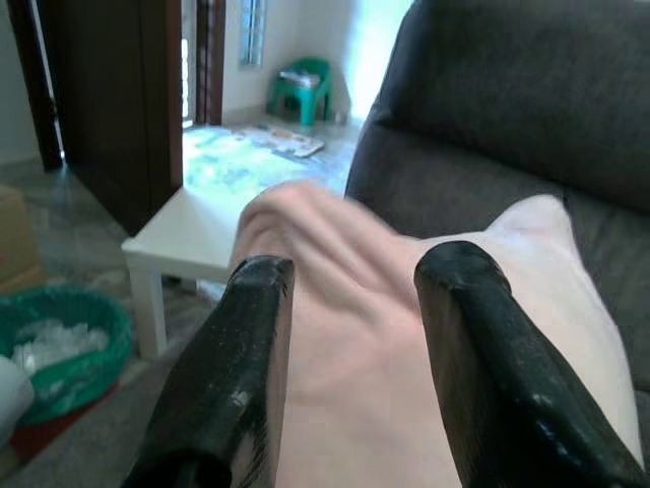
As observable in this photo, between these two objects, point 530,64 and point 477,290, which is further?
point 530,64

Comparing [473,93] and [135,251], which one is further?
[135,251]

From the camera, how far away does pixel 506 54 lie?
47.8cm

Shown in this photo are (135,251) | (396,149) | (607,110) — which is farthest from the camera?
(135,251)

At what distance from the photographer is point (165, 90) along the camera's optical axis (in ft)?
3.280

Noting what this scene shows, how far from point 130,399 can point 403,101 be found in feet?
1.542

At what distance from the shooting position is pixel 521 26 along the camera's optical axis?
469 millimetres

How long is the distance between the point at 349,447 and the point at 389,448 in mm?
19

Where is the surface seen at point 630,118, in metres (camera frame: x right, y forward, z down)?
(0.328, 0.444, -0.130)

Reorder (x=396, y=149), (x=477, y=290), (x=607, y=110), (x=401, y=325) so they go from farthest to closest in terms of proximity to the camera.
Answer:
(x=396, y=149), (x=607, y=110), (x=401, y=325), (x=477, y=290)

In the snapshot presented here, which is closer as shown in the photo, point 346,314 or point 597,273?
point 346,314

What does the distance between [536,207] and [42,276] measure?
3.400 feet

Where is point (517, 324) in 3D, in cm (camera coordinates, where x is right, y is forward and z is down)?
(3.0, 6.5, 1.4)

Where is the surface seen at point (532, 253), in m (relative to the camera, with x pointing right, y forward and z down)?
(0.184, 0.369, 0.014)

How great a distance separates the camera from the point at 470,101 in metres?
0.506

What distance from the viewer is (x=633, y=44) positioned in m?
0.436

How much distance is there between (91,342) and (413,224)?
0.699 metres

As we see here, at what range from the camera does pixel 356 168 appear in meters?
0.605

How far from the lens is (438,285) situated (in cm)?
8.5

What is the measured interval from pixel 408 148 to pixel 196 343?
530 millimetres

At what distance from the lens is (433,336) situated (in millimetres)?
93

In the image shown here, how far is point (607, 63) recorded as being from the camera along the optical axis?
17.43 inches

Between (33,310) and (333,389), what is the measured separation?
0.893 metres
